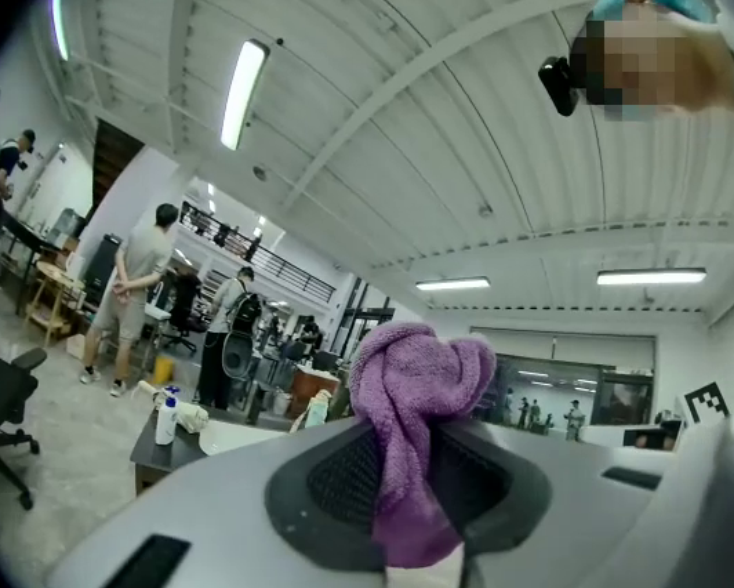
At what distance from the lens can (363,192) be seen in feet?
7.501

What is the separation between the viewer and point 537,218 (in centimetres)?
157.4

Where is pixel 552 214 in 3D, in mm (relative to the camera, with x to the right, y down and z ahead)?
(1675, -784, 1442)

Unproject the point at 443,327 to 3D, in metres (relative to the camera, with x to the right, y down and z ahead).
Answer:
(1.745, 0.767, 4.519)

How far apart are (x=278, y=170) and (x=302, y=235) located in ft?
3.567

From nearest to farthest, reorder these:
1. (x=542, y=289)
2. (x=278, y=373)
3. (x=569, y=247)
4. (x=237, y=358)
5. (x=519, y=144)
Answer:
(x=519, y=144)
(x=569, y=247)
(x=237, y=358)
(x=542, y=289)
(x=278, y=373)

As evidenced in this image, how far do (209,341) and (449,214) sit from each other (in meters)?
2.916

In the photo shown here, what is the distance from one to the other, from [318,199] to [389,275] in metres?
1.930

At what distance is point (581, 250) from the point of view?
138.9cm

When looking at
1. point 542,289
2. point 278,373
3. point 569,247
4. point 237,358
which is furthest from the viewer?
point 278,373

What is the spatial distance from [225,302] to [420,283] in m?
2.604

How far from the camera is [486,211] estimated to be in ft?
5.961

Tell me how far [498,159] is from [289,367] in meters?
3.895

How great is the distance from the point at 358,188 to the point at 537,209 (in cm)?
185.5

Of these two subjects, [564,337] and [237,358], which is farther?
[564,337]

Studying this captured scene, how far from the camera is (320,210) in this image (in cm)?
290.4

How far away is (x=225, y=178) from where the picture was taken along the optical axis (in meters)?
2.604

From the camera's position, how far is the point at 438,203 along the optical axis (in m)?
2.015

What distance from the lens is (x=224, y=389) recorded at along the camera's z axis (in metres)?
1.973

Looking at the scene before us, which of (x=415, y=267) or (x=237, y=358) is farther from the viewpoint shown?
(x=415, y=267)

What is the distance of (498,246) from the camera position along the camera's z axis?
83.58 inches

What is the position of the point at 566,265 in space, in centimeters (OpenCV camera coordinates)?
(234.7, -39.6, 184.0)

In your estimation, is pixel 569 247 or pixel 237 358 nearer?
pixel 569 247
